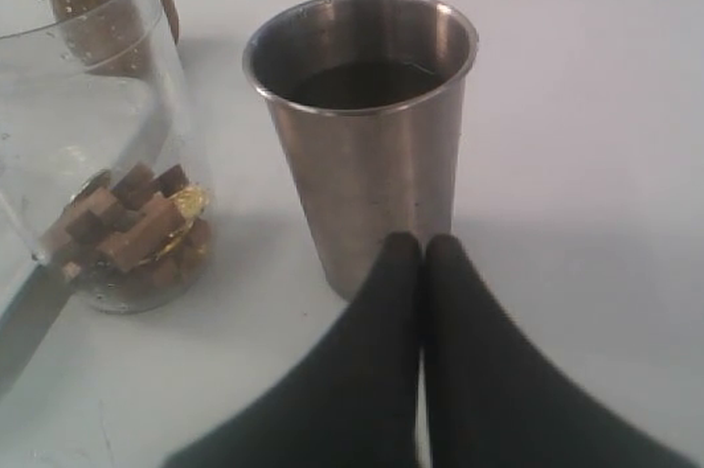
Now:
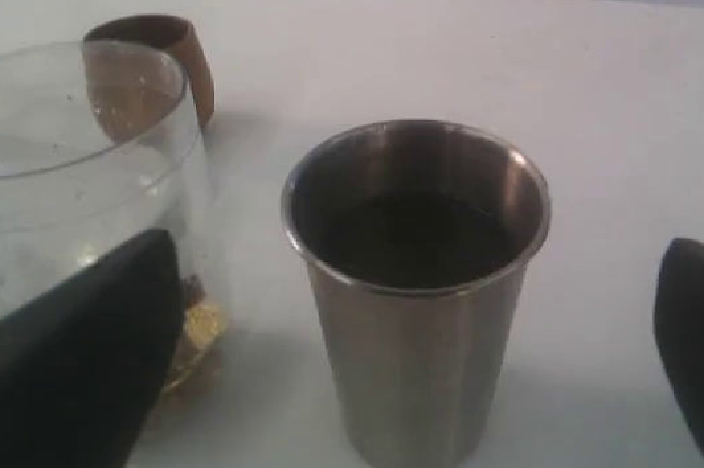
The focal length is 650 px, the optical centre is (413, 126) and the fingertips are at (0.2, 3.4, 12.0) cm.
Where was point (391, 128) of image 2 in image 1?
[337, 1]
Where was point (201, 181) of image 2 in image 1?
[174, 63]
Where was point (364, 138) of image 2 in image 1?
[315, 11]
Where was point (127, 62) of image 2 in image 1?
out of view
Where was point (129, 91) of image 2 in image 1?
out of view
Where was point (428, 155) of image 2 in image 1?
[372, 23]
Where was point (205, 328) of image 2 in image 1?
[191, 203]
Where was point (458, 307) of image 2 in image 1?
[401, 122]
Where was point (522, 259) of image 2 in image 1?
[452, 82]
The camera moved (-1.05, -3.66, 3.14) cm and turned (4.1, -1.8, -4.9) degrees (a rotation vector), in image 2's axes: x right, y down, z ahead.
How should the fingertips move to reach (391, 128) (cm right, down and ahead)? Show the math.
In image 1: (337, 1)
Lens distortion: small
Without the rotation = (337, 1) rotated by (-4.1, 1.8, 4.9) degrees = (367, 44)
Shift in y = 44 - 128 = -84 px
Pixels from centre = 44 - 126 = -82 px
Depth = (focal length × move down - pixels from centre × move ahead) / shift = (650 × (-3.66) - (-82) × 3.14) / (-84) = (-2379 - (-257.48)) / (-84) = -2121.52 / (-84) = 25.3 cm
Right of the camera = (x - centre x) × depth / focal length = (391 - 413) × 25.3 / 650 = -0.9 cm
Down from the camera = (y - centre y) × depth / focal length = (128 - 126) × 25.3 / 650 = 0.1 cm
From the fingertips = (right, down, depth) - fingertips = (-0.9, 0.1, 25.3) - (0.2, 3.4, 12.0) = (-1.1, -3.3, 13.3) cm
Would closing now pinch that exact spot? no
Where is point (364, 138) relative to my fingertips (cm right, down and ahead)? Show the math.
In image 1: (315, 11)
Lens distortion: small
Without the rotation = (315, 11) rotated by (-4.1, 1.8, 4.9) degrees = (345, 52)
Shift in y = 52 - 138 = -86 px
Pixels from centre = 52 - 126 = -74 px
Depth = (focal length × move down - pixels from centre × move ahead) / shift = (650 × (-3.66) - (-74) × 3.14) / (-86) = (-2379 - (-232.36)) / (-86) = -2146.64 / (-86) = 25.0 cm
Right of the camera = (x - centre x) × depth / focal length = (364 - 413) × 25.0 / 650 = -1.9 cm
Down from the camera = (y - centre y) × depth / focal length = (138 - 126) × 25.0 / 650 = 0.5 cm
From the fingertips = (right, down, depth) - fingertips = (-1.9, 0.5, 25.0) - (0.2, 3.4, 12.0) = (-2.1, -2.9, 13.0) cm
Would closing now pinch that exact spot? no
